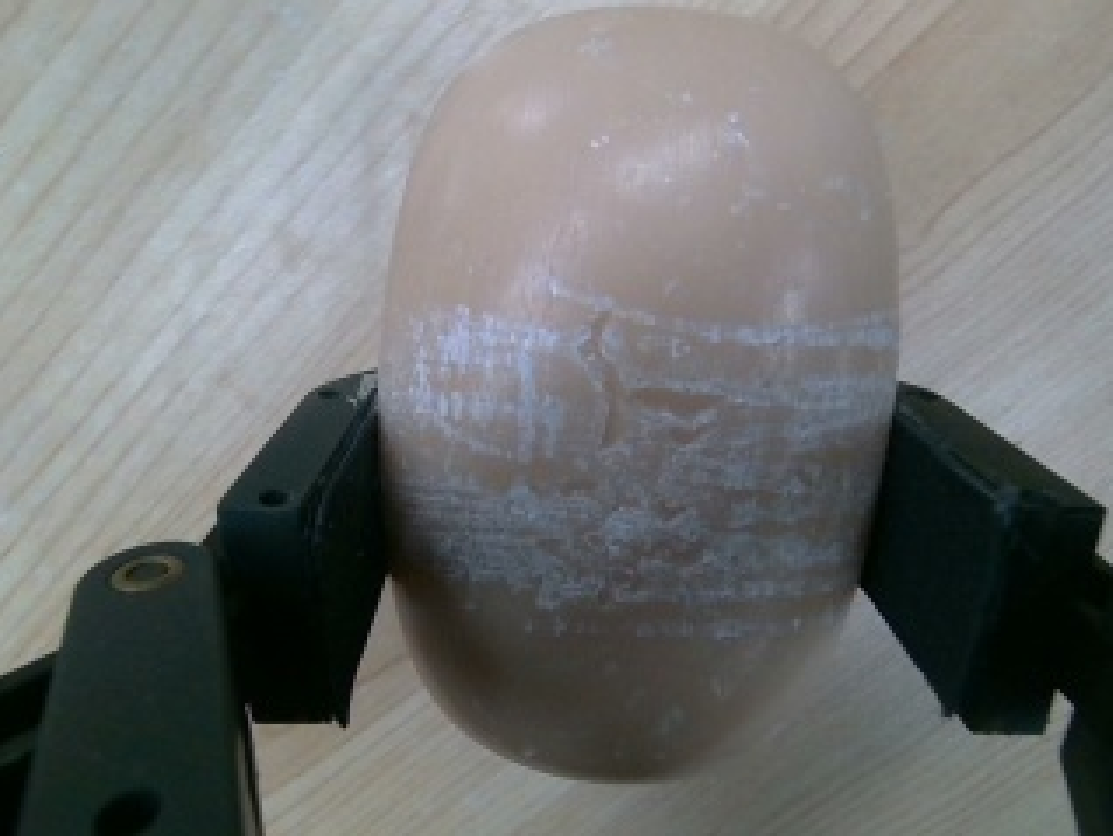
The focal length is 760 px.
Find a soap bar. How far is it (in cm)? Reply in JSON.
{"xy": [638, 351], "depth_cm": 6.3}
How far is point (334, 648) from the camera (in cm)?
7.0
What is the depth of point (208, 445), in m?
0.128
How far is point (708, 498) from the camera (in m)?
0.066
